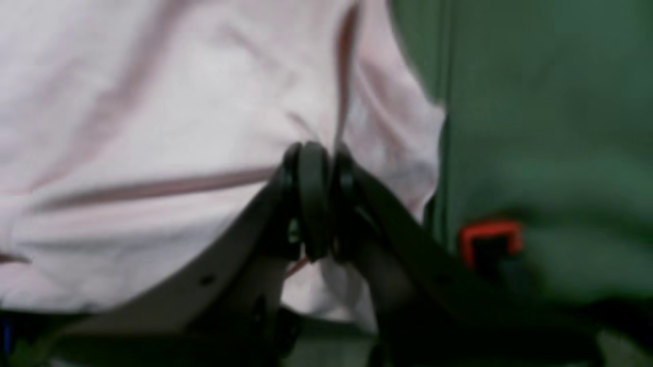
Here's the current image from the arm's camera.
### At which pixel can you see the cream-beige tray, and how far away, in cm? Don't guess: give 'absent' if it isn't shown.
absent

### Estimate the camera's range to the surface at [327, 60]. Measure in cm. Reply in plain English.
15.0 cm or so.

### Where in the image do you see a pink cloth, and how far from the camera (in cm)? Don't guess: give 'absent' if it isn't shown.
[153, 102], 16.2 cm

### How far is the surface at [223, 118] to the surface at [481, 185]? Measure in cm. Reply in plain English.
Close to 14.6 cm.

